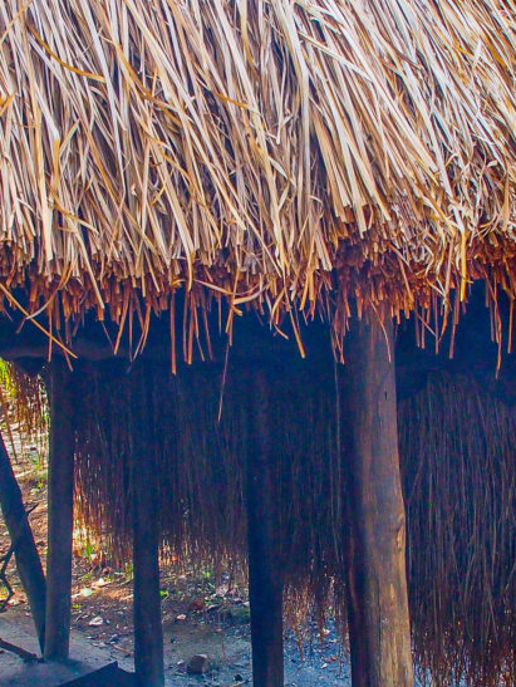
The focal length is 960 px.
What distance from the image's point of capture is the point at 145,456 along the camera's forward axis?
13.2 ft

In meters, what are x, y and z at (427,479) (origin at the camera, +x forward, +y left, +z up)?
(3.00, -0.53, -0.42)

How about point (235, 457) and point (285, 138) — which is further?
point (235, 457)

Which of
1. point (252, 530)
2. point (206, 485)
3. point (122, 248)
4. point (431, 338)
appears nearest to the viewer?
point (122, 248)

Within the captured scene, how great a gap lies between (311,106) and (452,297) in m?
0.87

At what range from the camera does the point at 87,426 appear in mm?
4688

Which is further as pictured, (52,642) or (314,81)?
(52,642)

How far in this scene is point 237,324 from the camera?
3.11 meters

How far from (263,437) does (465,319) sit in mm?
977

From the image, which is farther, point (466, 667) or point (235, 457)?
point (235, 457)

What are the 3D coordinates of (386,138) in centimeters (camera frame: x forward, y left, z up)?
(150, -20, 32)

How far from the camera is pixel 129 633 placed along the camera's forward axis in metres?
5.77

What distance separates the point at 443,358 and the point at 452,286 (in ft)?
3.80

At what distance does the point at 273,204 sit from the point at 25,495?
22.7 feet

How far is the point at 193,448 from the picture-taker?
4.15 m

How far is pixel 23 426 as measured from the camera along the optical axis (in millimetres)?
5346

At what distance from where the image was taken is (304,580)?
3697 millimetres

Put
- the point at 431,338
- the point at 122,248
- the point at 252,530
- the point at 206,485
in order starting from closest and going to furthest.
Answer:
the point at 122,248, the point at 431,338, the point at 252,530, the point at 206,485

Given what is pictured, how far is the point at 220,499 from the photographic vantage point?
416cm

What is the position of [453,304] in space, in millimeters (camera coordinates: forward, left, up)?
(2233, -458, 91)

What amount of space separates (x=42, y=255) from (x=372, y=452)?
2.77ft

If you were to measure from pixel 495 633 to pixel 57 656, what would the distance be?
8.31ft

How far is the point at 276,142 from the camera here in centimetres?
150
